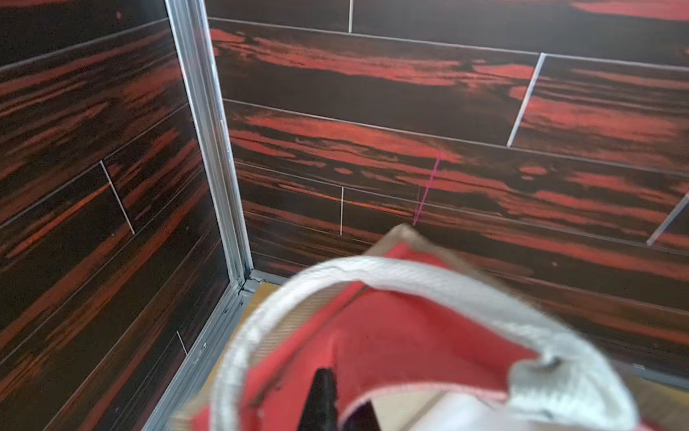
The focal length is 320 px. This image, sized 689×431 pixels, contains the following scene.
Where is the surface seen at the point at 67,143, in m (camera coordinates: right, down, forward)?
(-0.283, -0.069, 0.312)

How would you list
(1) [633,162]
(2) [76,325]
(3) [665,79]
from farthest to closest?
(1) [633,162] → (2) [76,325] → (3) [665,79]

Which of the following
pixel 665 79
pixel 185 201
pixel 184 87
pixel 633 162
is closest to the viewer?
pixel 665 79

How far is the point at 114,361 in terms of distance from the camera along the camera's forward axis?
1.464 ft

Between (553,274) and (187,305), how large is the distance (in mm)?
635

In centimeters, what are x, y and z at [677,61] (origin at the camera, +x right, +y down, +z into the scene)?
(33.6, -14.7, 33.0)

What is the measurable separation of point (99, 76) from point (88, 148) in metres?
0.073

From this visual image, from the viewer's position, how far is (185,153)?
1.610 ft

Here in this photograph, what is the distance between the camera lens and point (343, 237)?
0.595 meters

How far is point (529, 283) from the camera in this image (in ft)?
1.807

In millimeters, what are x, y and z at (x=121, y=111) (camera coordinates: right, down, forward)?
(-265, -115, 364)

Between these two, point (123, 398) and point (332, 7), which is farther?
point (123, 398)

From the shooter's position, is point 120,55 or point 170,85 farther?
point 170,85

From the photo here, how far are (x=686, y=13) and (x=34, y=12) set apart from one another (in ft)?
1.939

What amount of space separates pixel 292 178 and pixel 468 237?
0.303 meters

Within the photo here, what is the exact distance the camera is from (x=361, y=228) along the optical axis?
571mm

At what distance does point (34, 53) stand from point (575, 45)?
52.3 centimetres

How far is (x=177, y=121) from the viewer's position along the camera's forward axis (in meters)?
0.457

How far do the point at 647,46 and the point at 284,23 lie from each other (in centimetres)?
39.1

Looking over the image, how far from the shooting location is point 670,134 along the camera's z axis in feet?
1.220

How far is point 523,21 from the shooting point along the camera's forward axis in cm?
33.7

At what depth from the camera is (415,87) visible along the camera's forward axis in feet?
1.320

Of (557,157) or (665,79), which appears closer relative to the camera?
(665,79)
